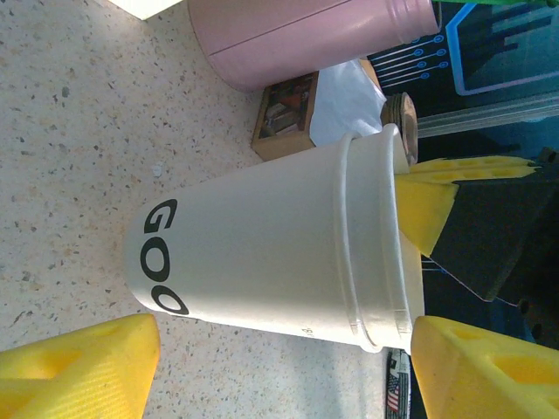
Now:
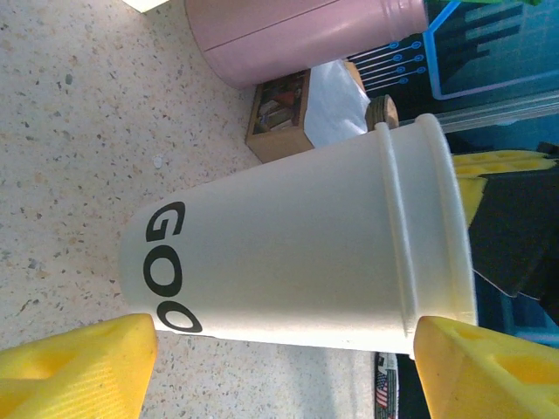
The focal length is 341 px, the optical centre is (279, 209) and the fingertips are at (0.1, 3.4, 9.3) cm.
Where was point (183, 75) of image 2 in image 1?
[186, 81]
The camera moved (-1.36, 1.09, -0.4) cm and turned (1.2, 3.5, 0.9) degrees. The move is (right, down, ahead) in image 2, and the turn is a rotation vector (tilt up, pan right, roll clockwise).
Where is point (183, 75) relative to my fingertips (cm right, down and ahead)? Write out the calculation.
Same point in image 1: (186, 81)
Lens distortion: small
With the camera's turn undone = (186, 81) rotated by (-1.2, -3.5, -0.9) degrees = (162, 88)
Shift in x = 162 − 183 = -21 px
Pixels from centre = 162 − 279 = -117 px
Depth = (focal length × move right − pixels from centre × move ahead) / shift = (341 × (-1.36) − (-117) × (-0.4)) / (-21) = (-463.76 − 46.8) / (-21) = -510.56 / (-21) = 24.3 cm
Right of the camera = (x − centre x) × depth / focal length = (183 − 279) × 24.3 / 341 = -6.8 cm
Down from the camera = (y − centre y) × depth / focal length = (75 − 209) × 24.3 / 341 = -9.5 cm
From the fingertips = (right, down, depth) − fingertips = (-6.8, -9.5, 24.3) − (0.1, 3.4, 9.3) = (-6.9, -12.9, 15.0) cm
Would closing now pinch that exact spot? no
